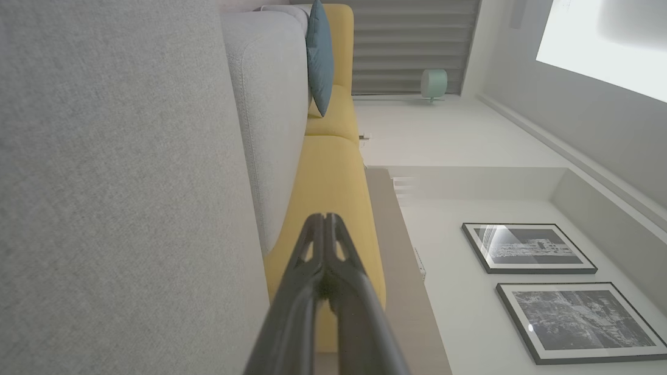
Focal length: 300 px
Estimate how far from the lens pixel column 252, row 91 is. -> 0.595 meters
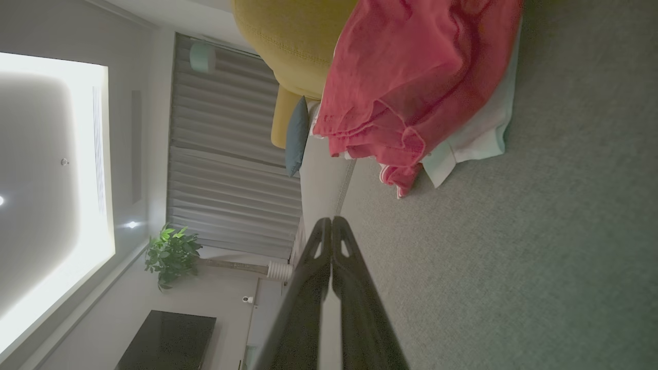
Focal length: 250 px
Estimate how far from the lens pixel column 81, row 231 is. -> 2.655 meters
